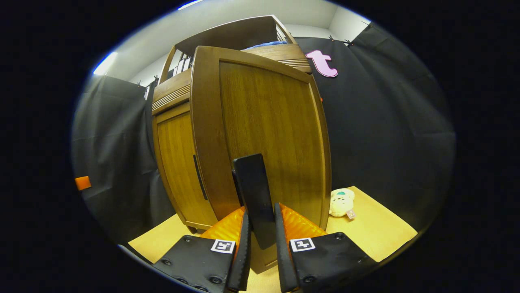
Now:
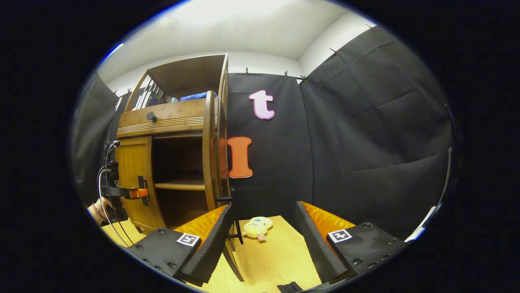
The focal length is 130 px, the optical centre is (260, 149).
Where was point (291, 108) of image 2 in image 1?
[352, 67]
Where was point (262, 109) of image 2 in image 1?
[324, 67]
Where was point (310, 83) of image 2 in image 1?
[359, 47]
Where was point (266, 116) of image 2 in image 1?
[331, 74]
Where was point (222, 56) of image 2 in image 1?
[268, 17]
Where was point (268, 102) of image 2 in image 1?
[327, 61]
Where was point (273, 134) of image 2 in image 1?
[344, 94]
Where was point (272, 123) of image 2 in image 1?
[339, 81]
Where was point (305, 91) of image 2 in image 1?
[357, 53]
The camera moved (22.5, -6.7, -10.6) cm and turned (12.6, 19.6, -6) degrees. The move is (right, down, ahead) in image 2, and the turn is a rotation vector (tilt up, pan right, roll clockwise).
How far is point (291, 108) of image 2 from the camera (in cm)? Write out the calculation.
Same point in image 1: (352, 67)
Lens distortion: too large to triangulate
Estimated depth ≈ 107.9 cm
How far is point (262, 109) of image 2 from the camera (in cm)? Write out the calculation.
Same point in image 1: (324, 67)
Lens distortion: too large to triangulate
Estimated depth ≈ 102.5 cm
